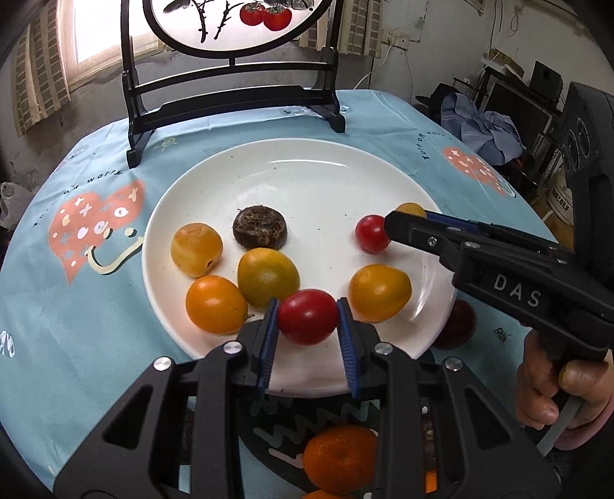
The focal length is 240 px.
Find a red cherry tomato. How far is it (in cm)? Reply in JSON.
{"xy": [307, 324], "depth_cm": 10.1}
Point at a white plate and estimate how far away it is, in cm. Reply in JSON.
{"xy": [307, 180], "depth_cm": 25.2}
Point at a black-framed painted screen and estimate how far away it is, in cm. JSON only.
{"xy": [230, 96], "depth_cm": 32.4}
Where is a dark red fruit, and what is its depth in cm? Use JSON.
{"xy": [460, 322], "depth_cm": 13.2}
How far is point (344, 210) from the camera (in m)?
0.23
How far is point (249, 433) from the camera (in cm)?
10.4
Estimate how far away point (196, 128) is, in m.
0.34
